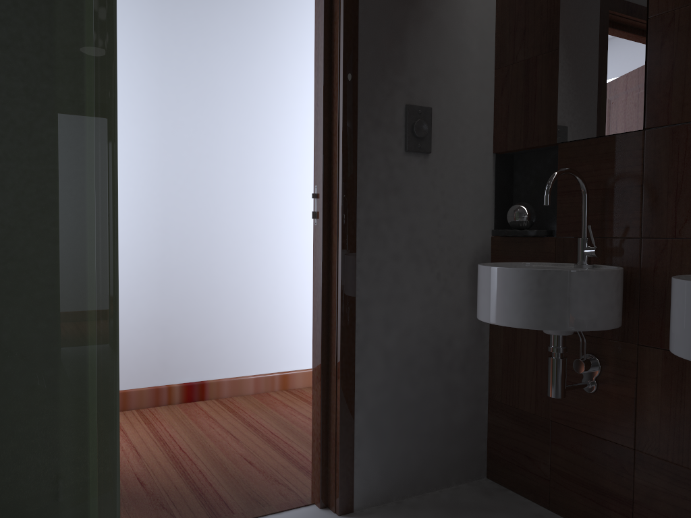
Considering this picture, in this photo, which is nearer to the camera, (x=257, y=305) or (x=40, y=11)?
(x=40, y=11)

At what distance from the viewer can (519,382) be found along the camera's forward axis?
2.20 metres

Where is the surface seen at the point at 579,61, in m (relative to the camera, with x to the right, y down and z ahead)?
(0.76, -0.64, 1.94)

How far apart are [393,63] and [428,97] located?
18cm

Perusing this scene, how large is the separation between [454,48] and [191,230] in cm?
180

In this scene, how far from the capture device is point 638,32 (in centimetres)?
176

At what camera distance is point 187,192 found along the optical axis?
3.31m

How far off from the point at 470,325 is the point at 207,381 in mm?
1734

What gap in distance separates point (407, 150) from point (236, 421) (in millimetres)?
1697

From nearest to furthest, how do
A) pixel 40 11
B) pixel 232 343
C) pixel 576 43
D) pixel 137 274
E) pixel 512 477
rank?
pixel 40 11 < pixel 576 43 < pixel 512 477 < pixel 137 274 < pixel 232 343

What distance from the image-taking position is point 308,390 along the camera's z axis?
3.62 m

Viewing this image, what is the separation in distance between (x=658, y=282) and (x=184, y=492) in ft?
5.75

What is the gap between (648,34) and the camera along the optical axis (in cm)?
174

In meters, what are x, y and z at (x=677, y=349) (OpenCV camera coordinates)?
(0.72, 0.20, 1.29)

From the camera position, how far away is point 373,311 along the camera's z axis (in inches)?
81.3

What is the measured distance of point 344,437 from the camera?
6.65 ft

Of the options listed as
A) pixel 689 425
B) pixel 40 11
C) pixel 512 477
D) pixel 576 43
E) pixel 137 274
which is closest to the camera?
pixel 40 11

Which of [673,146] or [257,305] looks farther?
[257,305]

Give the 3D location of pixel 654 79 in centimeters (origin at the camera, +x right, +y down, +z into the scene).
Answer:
(89, -52, 173)

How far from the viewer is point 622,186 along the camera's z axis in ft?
5.97

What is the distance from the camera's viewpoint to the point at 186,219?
3.31 meters

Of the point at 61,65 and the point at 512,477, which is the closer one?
the point at 61,65

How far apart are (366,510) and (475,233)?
1078 mm
